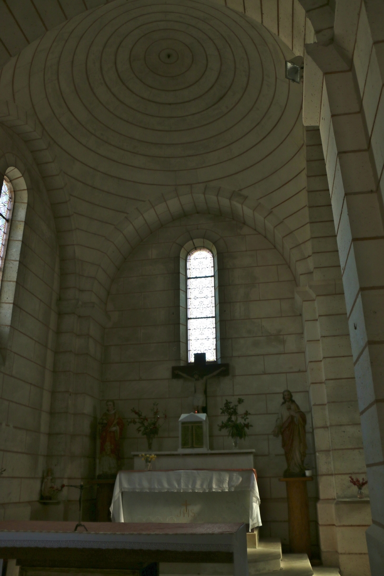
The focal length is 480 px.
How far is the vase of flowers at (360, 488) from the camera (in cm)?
731.6
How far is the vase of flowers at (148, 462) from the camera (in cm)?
821.9
